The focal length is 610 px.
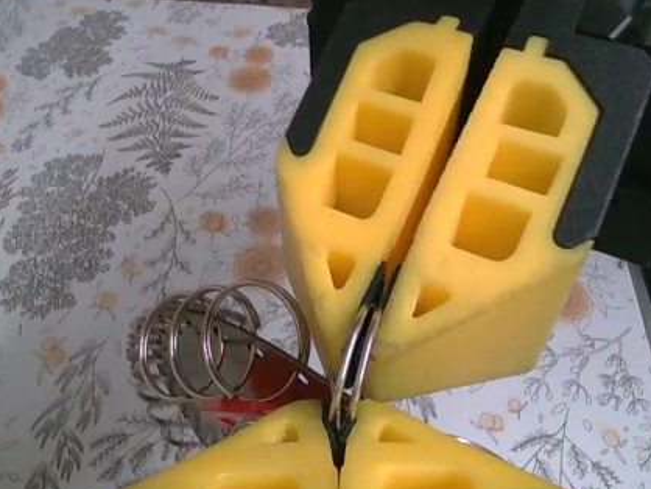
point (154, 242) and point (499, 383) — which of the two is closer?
point (499, 383)

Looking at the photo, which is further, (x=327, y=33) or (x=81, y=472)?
(x=81, y=472)

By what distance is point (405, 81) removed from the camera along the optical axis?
11.4 cm

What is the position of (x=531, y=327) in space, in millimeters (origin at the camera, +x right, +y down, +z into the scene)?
(34, 14, 100)

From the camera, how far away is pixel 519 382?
0.369 meters

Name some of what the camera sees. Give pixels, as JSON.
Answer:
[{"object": "keys", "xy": [267, 380]}]

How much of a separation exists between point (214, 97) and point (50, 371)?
27.8 cm

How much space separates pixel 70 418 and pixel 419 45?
322 millimetres

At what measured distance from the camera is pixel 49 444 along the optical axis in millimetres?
342

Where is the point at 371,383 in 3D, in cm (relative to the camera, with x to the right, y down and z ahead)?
(0.7, 2.1, 9.5)

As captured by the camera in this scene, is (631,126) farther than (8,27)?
No

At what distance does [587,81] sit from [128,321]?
34.6 cm

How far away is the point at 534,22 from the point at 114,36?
1.900 ft

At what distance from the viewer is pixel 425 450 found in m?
0.076

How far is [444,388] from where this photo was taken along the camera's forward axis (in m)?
0.105

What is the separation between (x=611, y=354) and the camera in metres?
0.381

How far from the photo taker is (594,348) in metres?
0.384

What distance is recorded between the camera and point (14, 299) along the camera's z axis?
40.1cm
